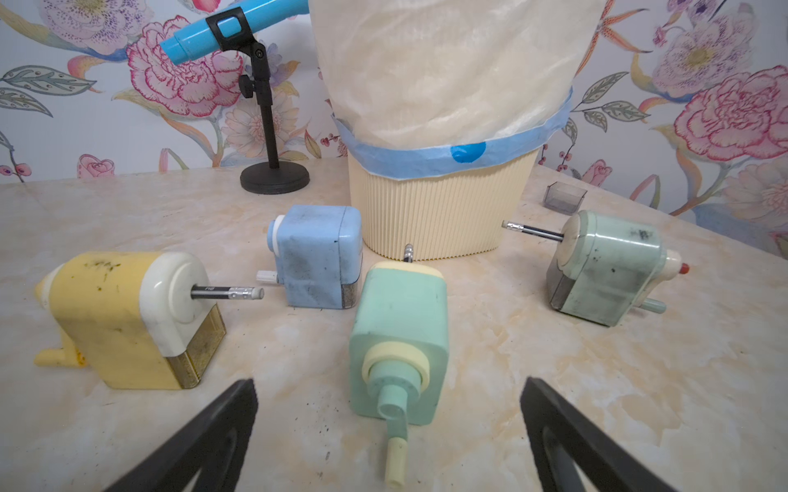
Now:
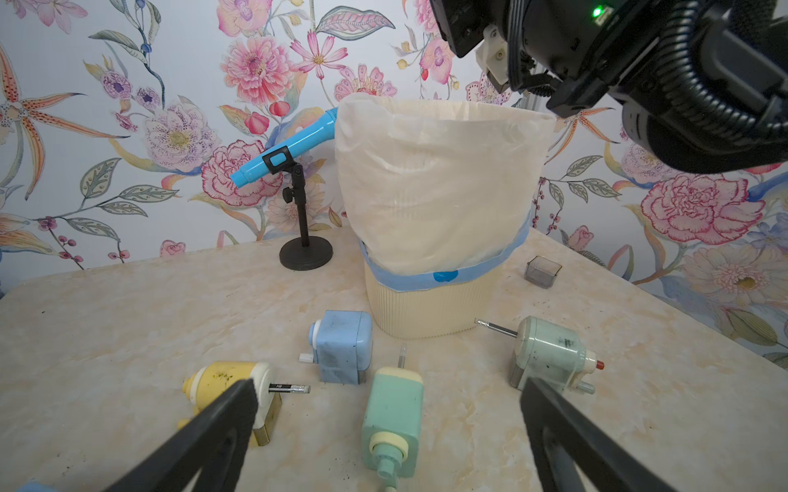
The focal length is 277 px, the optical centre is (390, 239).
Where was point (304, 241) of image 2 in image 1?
[273, 163]
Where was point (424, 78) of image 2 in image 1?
out of view
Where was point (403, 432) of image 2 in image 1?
[421, 340]
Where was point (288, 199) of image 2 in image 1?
[247, 94]
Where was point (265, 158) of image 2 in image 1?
[210, 21]
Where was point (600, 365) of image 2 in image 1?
[684, 269]
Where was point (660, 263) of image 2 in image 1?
[694, 191]
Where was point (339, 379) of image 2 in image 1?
[314, 301]
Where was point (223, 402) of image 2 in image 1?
on the gripper
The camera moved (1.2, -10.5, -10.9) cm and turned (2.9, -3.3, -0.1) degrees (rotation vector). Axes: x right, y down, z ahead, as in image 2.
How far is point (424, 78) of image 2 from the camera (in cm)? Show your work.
Same point in image 1: out of view, so can't triangulate
Depth by eye ≈ 64.9 cm
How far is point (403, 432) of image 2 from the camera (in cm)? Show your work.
Same point in image 1: (421, 340)
Lens distortion: small, but non-square pixels can throw off triangulation
Depth by eye ≈ 24.3 cm
